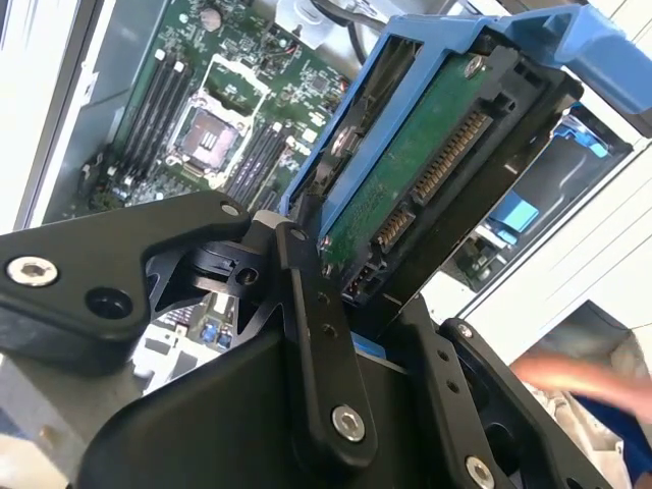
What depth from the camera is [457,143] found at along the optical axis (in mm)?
101

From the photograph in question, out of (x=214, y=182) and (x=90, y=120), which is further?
(x=214, y=182)

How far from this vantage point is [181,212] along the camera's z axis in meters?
0.099

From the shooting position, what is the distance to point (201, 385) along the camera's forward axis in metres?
0.069

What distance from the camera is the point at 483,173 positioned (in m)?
0.099

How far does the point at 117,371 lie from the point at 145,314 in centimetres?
1.0

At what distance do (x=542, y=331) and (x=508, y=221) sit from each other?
0.410 metres

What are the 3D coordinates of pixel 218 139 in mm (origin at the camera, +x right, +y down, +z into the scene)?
(-124, -121, 473)

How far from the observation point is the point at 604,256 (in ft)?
1.994

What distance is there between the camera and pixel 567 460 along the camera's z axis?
87mm

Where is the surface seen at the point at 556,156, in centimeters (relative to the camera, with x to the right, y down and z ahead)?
(23.5, -8.7, 40.4)

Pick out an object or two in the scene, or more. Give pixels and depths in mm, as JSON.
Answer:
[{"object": "disk", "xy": [427, 172], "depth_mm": 105}]

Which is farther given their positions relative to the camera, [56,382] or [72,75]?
[72,75]

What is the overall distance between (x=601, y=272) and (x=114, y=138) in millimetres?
720

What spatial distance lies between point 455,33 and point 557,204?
32.6 cm

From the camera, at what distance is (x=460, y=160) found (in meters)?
0.101

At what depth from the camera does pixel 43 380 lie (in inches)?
2.40
